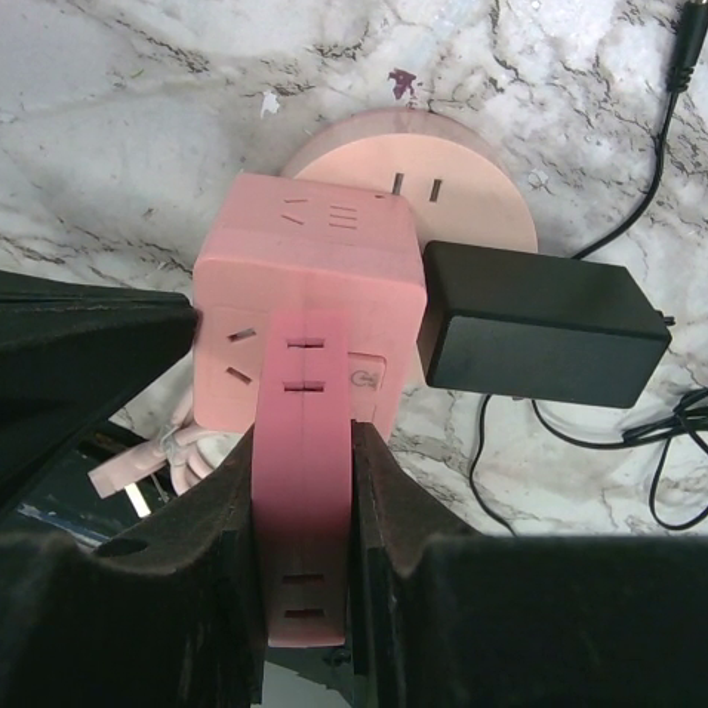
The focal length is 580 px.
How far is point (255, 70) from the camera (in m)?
0.195
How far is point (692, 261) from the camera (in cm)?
23.5
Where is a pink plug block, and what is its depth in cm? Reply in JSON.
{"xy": [291, 245], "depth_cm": 15.1}
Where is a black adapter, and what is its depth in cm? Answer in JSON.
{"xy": [535, 326], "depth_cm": 16.6}
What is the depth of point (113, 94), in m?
0.200
